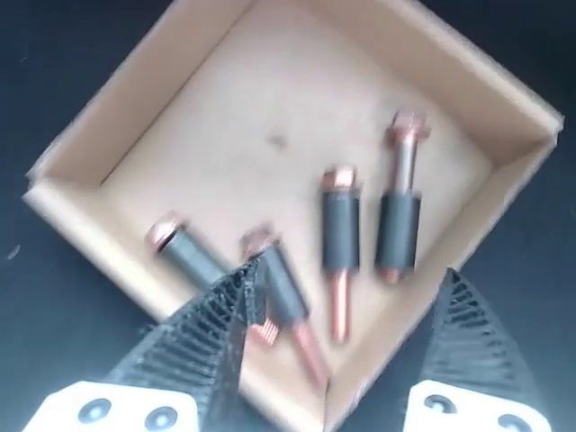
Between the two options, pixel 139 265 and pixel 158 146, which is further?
pixel 158 146

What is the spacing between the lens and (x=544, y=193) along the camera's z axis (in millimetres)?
206

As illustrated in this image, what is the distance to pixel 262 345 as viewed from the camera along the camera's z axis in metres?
0.189

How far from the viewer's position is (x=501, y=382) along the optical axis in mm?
80

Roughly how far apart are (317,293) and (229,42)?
5.58 inches

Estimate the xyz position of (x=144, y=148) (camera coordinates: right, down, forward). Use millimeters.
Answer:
(-81, -36, 214)

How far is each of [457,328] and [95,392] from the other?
0.258ft

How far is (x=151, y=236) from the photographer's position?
0.616 ft

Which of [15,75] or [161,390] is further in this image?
[15,75]

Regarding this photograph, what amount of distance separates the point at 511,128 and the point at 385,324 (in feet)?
0.346

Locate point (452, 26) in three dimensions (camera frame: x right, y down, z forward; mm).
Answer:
(81, -100, 215)

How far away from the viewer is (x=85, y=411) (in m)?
0.073

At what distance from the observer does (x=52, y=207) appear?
0.545 feet

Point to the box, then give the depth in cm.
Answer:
(135, 117), 20.2 cm

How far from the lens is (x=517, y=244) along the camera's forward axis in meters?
0.204

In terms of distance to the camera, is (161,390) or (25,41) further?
(25,41)

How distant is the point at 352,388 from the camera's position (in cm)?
16.8

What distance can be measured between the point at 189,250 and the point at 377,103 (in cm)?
12.1
